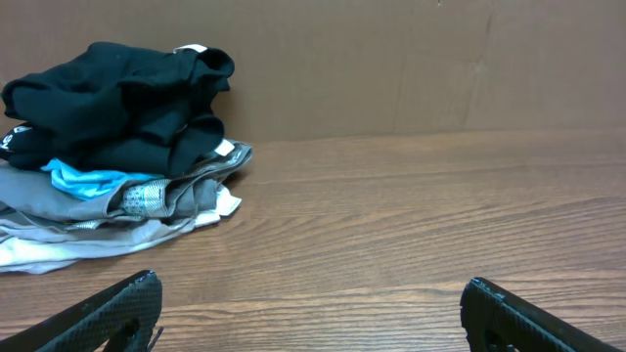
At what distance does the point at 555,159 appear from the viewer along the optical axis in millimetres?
538

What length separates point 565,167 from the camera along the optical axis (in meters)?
0.514

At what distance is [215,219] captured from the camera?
385mm

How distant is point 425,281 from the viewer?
314mm

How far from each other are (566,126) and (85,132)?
0.840m

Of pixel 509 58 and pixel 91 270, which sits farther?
pixel 509 58

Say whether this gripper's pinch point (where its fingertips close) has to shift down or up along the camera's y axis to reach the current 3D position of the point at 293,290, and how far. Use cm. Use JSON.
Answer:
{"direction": "down", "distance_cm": 7.6}

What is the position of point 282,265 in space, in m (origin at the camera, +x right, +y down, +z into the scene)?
(-0.034, 0.093, 0.334)

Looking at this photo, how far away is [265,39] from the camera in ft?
1.692

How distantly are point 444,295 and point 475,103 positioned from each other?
1.494 ft

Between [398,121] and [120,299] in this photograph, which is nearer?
[120,299]

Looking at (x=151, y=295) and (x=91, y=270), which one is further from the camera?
(x=91, y=270)

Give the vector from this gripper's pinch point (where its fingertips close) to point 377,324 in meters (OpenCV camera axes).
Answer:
(0.055, 0.094, 0.178)

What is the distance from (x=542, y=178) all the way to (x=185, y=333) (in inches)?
20.64

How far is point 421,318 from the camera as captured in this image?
0.278m

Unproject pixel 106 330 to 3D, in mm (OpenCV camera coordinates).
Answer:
(-47, 35, 71)

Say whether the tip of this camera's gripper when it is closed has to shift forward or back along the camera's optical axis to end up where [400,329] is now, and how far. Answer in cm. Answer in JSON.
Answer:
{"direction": "forward", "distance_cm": 17.3}

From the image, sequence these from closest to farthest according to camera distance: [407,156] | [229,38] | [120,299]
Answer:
[120,299] → [229,38] → [407,156]

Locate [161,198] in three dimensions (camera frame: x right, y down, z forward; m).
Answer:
(-0.153, 0.021, 0.318)

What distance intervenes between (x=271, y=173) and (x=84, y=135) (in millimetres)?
255

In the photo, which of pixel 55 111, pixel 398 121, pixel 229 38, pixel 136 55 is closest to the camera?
pixel 55 111

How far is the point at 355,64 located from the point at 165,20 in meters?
0.311

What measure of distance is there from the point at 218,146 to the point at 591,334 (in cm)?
41.8

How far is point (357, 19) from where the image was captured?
1.686 ft

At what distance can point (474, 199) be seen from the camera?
0.436 metres

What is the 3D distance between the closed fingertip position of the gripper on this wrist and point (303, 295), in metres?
0.220

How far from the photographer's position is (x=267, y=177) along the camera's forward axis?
49.6 centimetres
